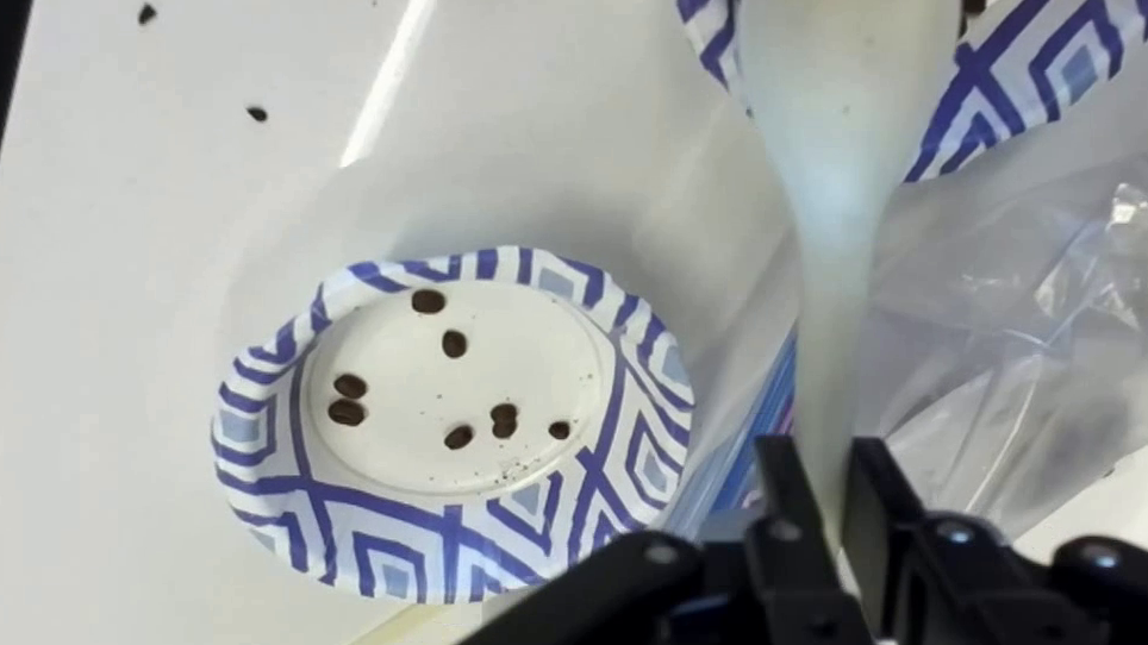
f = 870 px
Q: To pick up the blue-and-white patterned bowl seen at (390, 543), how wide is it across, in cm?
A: It's about 15 centimeters across.
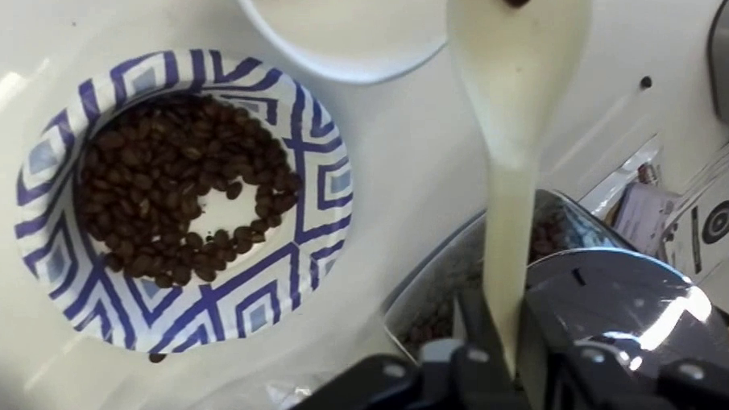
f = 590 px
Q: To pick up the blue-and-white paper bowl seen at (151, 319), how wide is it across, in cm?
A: It's about 15 centimeters across.
